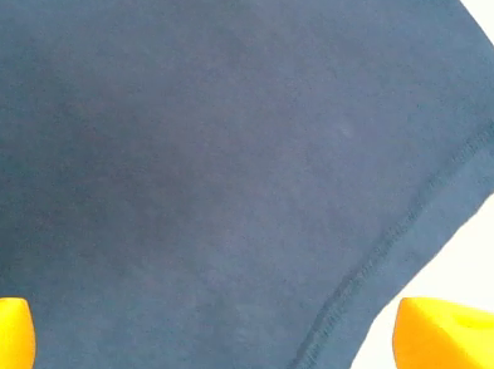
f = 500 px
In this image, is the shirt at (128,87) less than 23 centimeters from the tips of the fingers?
Yes
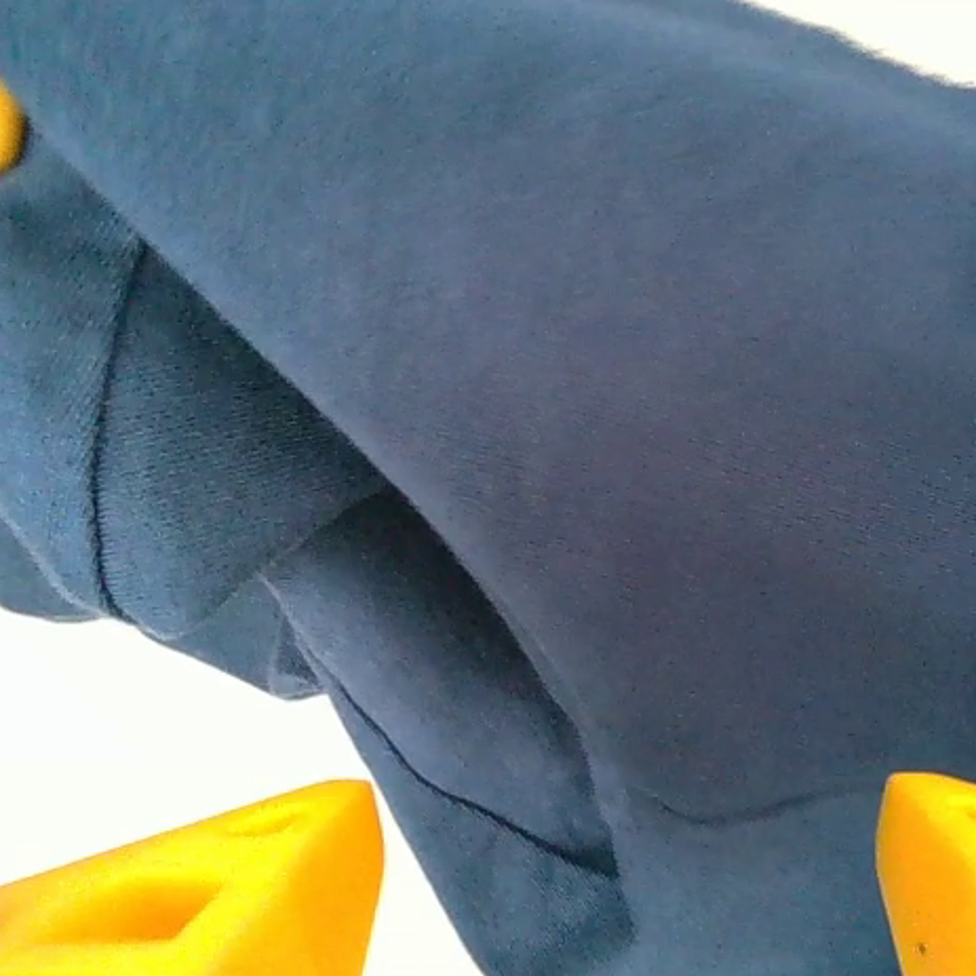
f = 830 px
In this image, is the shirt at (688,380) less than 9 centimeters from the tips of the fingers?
Yes
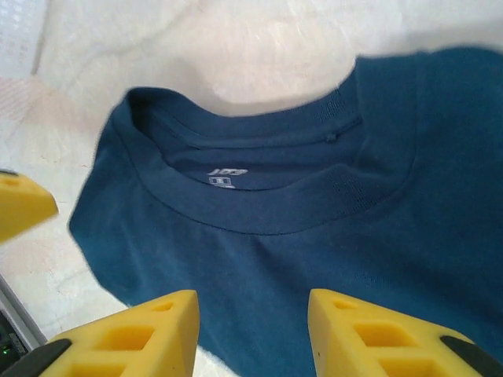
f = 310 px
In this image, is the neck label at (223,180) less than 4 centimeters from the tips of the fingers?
No
